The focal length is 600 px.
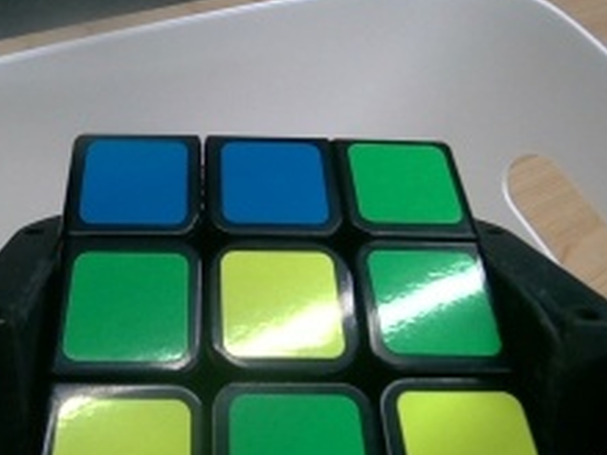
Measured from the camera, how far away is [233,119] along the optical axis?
0.630 ft

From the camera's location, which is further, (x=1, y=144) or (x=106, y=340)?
(x=1, y=144)

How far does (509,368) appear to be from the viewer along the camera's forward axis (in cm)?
8.1

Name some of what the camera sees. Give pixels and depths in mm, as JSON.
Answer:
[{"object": "cube", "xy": [280, 335], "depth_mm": 79}]

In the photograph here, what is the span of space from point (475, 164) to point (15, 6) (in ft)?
4.008

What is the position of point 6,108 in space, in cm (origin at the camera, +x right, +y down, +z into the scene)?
(-7.4, -3.0, 14.0)

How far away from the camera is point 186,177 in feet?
0.302

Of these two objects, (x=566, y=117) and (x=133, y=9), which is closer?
(x=566, y=117)

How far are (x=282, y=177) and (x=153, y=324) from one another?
3.2 centimetres

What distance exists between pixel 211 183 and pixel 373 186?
0.99 inches

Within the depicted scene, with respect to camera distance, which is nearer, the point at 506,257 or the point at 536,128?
the point at 506,257

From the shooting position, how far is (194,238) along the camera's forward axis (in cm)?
8.7

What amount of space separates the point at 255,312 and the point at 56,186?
11.5 centimetres

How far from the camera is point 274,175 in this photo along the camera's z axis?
9.5cm

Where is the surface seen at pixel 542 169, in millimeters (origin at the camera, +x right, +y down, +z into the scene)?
(135, -34, 376)

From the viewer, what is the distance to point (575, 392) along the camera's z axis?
7.6 centimetres

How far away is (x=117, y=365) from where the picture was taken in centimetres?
7.3

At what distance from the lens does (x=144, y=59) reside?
153 mm
